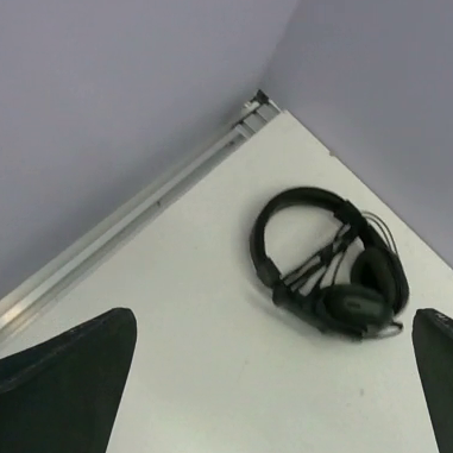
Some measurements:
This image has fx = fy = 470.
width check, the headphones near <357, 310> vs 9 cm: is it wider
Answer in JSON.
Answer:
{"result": true}
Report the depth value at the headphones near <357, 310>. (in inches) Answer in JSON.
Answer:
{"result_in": 19.8}
